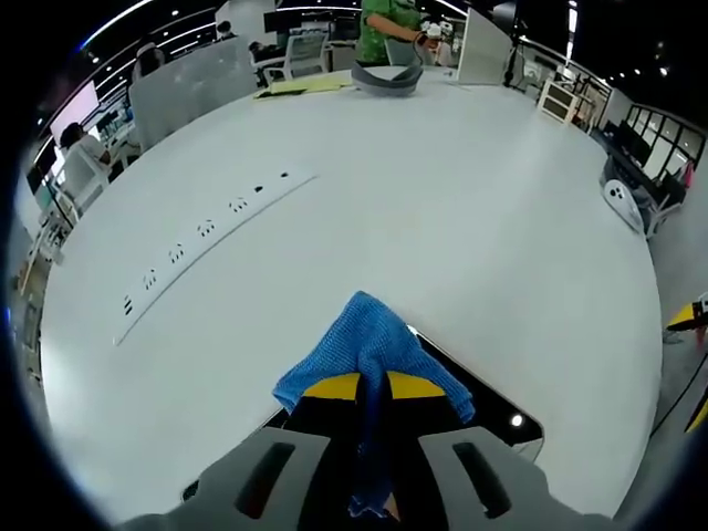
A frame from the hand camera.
From the viewpoint of this photo, the spot at pixel column 558, row 304 is 162 mm away.
The estimated depth of the spot at pixel column 240, row 273 from the camera is 172 mm.
In this image, the depth of the spot at pixel column 379, row 99 is roughly 419 mm.
